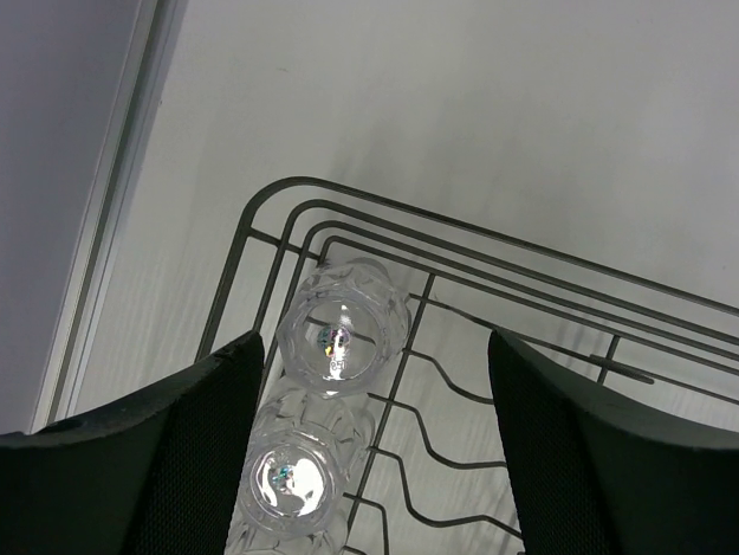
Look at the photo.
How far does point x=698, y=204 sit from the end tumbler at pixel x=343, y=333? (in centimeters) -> about 22.8 cm
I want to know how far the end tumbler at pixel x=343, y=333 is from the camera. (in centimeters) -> about 19.3 cm
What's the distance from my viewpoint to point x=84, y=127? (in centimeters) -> about 29.1 cm
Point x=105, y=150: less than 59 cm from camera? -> yep
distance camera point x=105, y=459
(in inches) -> about 2.7 in
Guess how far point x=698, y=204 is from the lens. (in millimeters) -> about 268 mm
